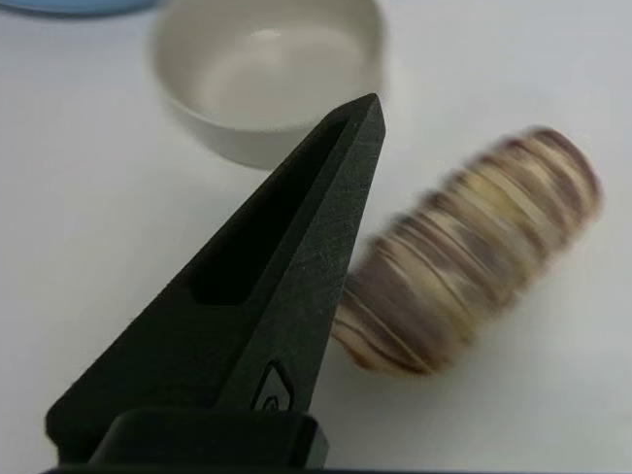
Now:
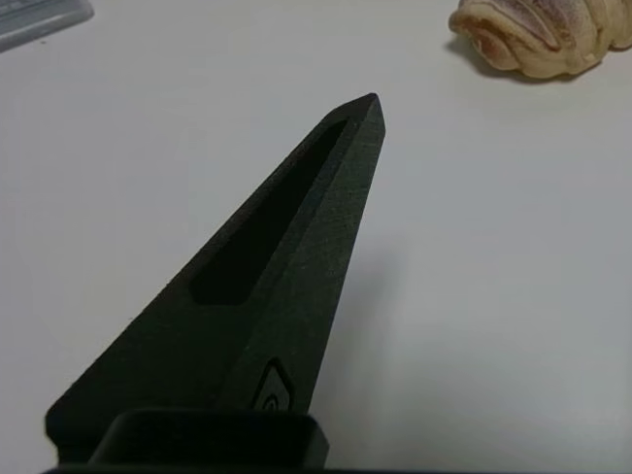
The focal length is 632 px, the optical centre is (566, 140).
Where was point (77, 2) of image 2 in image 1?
out of view
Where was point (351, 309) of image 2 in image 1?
out of view
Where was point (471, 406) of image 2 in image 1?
out of view
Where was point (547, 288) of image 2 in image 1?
out of view
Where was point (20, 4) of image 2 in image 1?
out of view
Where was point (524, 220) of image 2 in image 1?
out of view
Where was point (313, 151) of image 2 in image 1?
on the gripper
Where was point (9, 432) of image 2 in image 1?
out of view
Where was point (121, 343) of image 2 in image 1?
on the gripper
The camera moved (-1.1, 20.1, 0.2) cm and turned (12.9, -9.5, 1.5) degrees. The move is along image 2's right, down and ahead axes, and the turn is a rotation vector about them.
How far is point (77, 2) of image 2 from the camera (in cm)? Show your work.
Same point in image 1: out of view, so can't triangulate
Depth by eye ≈ 29.6 cm
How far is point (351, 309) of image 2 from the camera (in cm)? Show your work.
Same point in image 1: out of view, so can't triangulate
Depth by eye ≈ 19.8 cm
